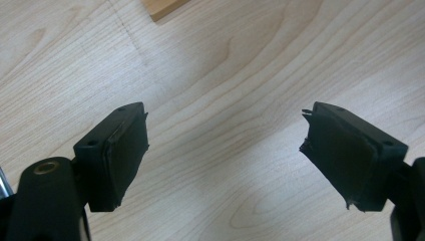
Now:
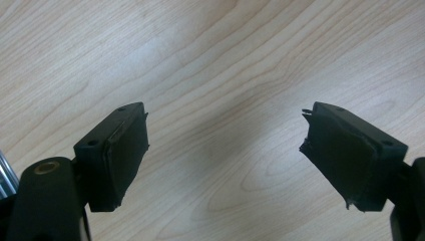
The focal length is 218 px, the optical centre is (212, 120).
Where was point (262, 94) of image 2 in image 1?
[249, 137]
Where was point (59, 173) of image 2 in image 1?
on the gripper
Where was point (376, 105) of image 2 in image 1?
hidden
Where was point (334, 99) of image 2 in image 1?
hidden
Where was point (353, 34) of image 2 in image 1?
[332, 85]
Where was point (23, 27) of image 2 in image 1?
[39, 72]
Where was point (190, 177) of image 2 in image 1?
[183, 212]
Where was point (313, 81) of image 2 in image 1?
[296, 127]
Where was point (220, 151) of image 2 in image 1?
[210, 188]
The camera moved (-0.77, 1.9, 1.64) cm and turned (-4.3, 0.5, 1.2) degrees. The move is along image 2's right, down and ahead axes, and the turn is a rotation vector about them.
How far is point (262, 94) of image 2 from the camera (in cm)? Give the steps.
Match in image 1: (249, 137)
Lens distortion: small
With the camera's turn undone = (249, 137) rotated by (4.3, -0.5, -1.2) degrees = (247, 120)
Disparity in y = 120 - 94 = 26 px
Pixels from centre = 120 - 120 = 0 px
Depth = (focal length × move down - pixels from centre × move ahead) / disparity = (218 × 1.9 - 0 × 1.64) / 26 = (414.2 - 0) / 26 = 414.2 / 26 = 15.9 cm
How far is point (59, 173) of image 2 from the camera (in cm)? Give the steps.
Match in image 1: it moves with the camera, so can't triangulate
Estimated depth ≈ 6.5 cm
